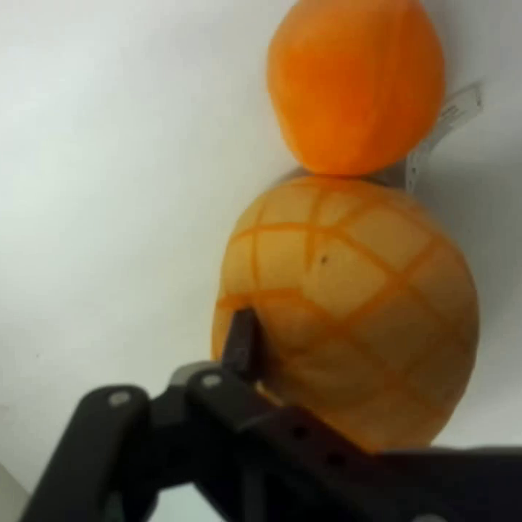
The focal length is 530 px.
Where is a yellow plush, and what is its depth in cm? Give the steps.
Location: (344, 267)
Edge pixels: (232, 235), (471, 369)
Apparent size = sqrt((471 - 232)^2 + (369 - 235)^2) = 274 px
Real size ≈ 8.3 cm
Distance from the camera = focal length * real size / apparent size = 530 * 8.3 / 274 = 16.1 cm
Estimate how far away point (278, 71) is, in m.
0.153
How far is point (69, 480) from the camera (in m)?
0.087
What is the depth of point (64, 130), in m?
0.180
